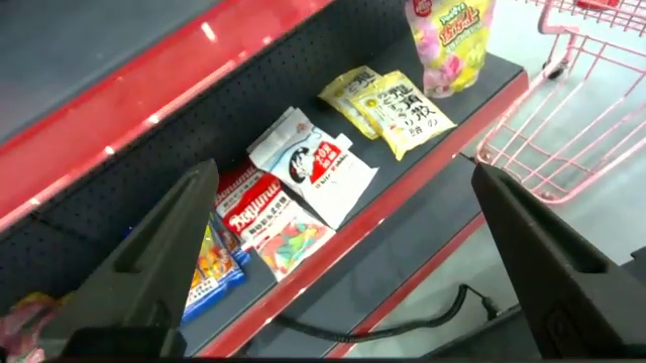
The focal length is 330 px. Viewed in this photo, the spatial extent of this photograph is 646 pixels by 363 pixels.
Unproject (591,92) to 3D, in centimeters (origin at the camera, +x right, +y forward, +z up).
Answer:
(96.2, 116.4, 34.7)

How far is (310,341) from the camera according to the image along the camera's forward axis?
2.867 feet

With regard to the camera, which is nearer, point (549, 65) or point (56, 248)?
point (56, 248)

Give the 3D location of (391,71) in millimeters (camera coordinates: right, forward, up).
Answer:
(160, 748, 269)

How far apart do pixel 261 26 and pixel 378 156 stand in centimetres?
42.1

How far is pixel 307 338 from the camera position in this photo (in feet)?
2.884

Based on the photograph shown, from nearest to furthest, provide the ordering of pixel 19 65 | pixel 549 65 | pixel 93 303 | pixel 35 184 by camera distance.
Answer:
pixel 93 303
pixel 35 184
pixel 19 65
pixel 549 65

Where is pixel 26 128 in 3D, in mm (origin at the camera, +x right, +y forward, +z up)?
(-189, 213, 40)

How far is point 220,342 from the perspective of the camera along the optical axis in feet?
1.779

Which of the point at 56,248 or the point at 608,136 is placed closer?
the point at 56,248

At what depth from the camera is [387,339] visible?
0.930 metres

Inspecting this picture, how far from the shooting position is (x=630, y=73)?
45.94 inches

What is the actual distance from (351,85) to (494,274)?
685 millimetres

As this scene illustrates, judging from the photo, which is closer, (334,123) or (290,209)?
(290,209)

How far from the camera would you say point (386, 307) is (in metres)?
0.909

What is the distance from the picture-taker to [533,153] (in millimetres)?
1095

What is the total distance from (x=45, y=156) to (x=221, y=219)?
0.424 m

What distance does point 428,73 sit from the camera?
0.638 m

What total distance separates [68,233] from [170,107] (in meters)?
0.514

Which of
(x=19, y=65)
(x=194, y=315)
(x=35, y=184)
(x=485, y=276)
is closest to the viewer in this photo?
(x=35, y=184)

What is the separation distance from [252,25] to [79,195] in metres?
0.503

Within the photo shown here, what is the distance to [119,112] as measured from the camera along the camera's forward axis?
0.753ft

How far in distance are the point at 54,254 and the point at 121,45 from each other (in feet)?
1.805
